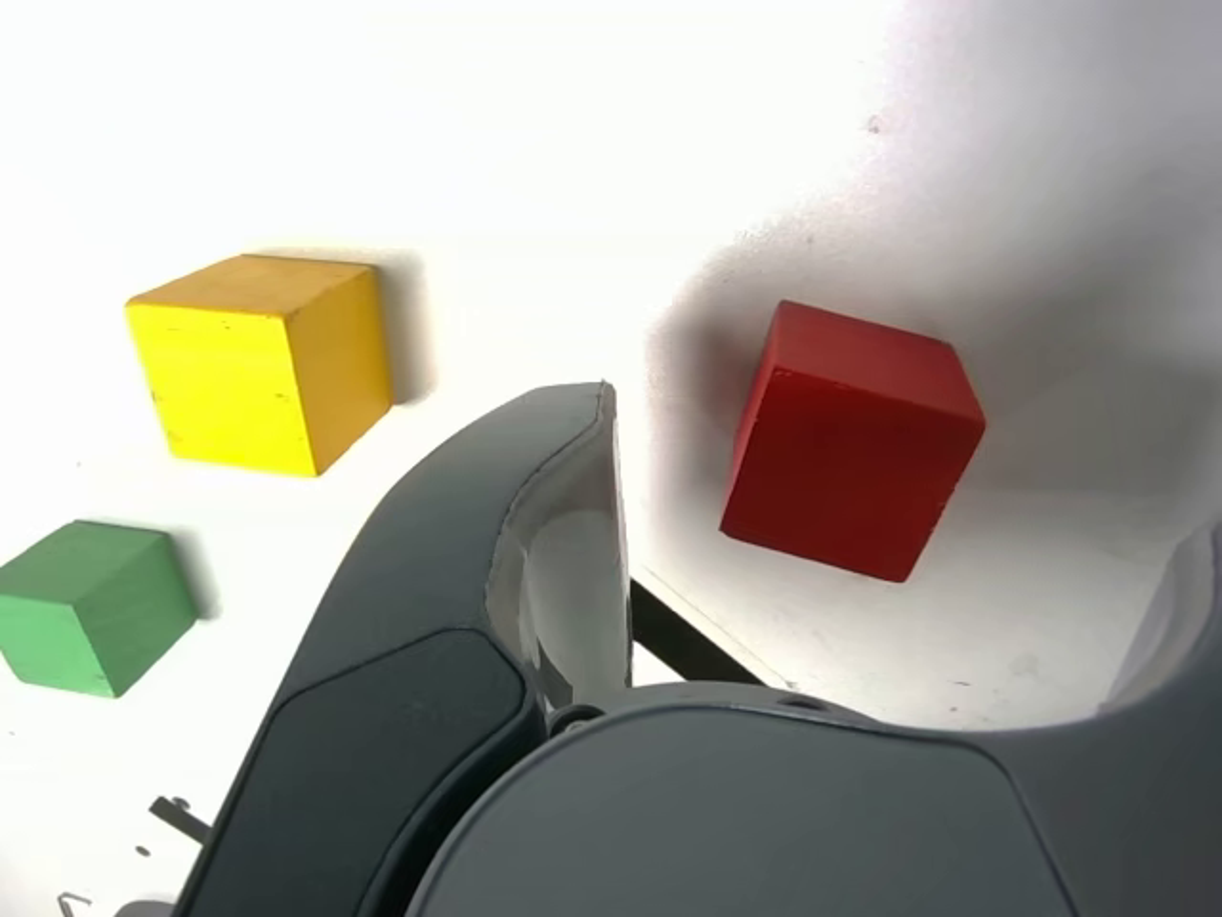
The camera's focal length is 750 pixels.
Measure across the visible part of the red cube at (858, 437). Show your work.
True size: about 5.4 cm
Edges: (824, 562), (889, 326)
Size in pixels = sqrt((889 - 824)^2 + (562 - 326)^2) = 245 px
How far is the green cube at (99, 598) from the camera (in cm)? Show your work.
True size: about 5.6 cm
Edges: (87, 693), (109, 525)
Size in pixels = sqrt((109 - 87)^2 + (693 - 525)^2) = 169 px
Depth = focal length * true size / size in pixels = 750 * 5.6 / 169 = 24.9 cm
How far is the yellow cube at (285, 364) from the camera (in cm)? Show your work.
True size: about 5.6 cm
Edges: (148, 383), (388, 351)
Size in pixels = sqrt((388 - 148)^2 + (383 - 351)^2) = 242 px
Depth = focal length * true size / size in pixels = 750 * 5.6 / 242 = 17.4 cm
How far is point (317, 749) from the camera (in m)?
0.066
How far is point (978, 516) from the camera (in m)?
0.185
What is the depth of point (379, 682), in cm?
7.1
